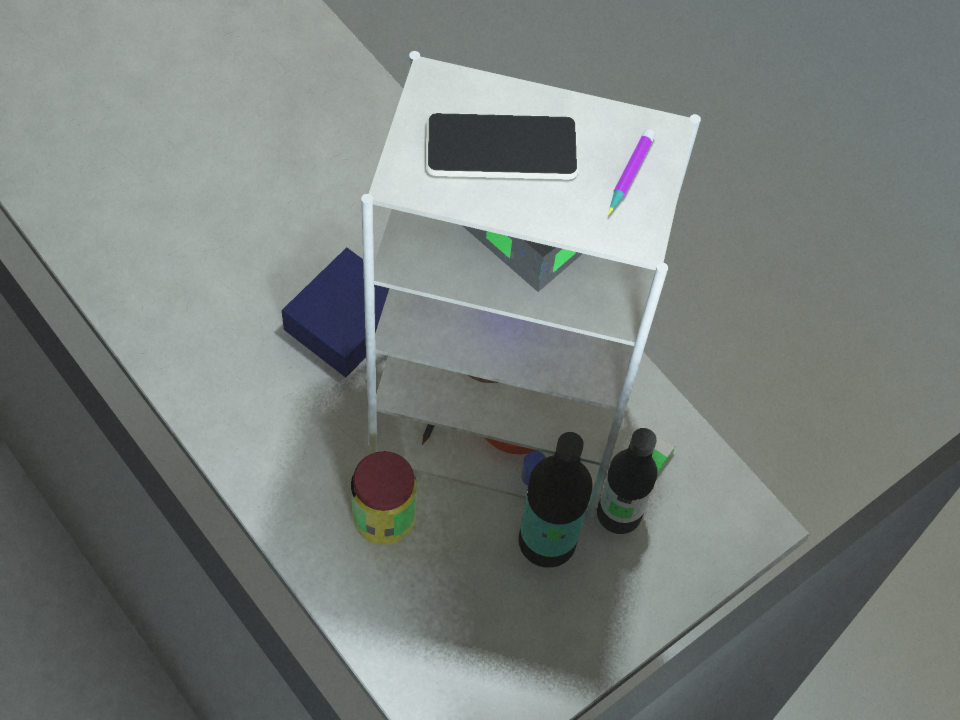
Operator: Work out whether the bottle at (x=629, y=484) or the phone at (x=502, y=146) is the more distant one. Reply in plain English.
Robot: Of the bottle at (x=629, y=484) and the phone at (x=502, y=146), the one sitting further away is the bottle.
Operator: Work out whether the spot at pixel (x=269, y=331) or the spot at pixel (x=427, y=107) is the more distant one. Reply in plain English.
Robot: Of the spot at pixel (x=269, y=331) and the spot at pixel (x=427, y=107), the one sitting further away is the spot at pixel (x=269, y=331).
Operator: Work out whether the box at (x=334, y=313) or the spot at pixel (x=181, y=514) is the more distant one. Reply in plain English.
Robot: Of the box at (x=334, y=313) and the spot at pixel (x=181, y=514), the one sitting further away is the box at (x=334, y=313).
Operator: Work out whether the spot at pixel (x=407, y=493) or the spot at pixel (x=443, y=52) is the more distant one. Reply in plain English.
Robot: Of the spot at pixel (x=407, y=493) and the spot at pixel (x=443, y=52), the one sitting further away is the spot at pixel (x=443, y=52).
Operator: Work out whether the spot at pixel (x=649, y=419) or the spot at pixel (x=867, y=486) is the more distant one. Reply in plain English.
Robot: Of the spot at pixel (x=649, y=419) and the spot at pixel (x=867, y=486), the one sitting further away is the spot at pixel (x=867, y=486).
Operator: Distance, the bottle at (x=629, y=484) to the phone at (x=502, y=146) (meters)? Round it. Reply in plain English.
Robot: Straight-line distance, the bottle at (x=629, y=484) to the phone at (x=502, y=146): 0.5 m.
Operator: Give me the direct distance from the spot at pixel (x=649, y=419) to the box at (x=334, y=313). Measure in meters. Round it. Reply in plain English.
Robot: From the spot at pixel (x=649, y=419) to the box at (x=334, y=313) it is 0.5 m.
